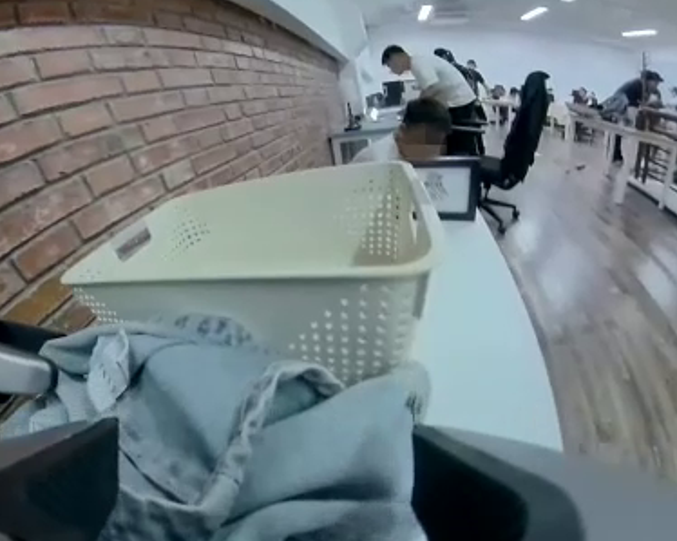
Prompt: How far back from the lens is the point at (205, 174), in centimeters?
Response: Depth: 65.9 cm.

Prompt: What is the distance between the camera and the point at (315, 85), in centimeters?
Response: Somewhere near 174.9 cm.

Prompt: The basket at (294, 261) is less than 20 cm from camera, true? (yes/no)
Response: No

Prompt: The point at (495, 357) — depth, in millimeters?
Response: Maybe 248 mm.

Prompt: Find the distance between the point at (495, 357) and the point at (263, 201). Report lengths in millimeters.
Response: Around 344 mm, point to point.

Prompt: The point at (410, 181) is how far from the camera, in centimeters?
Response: Maybe 26.7 cm.

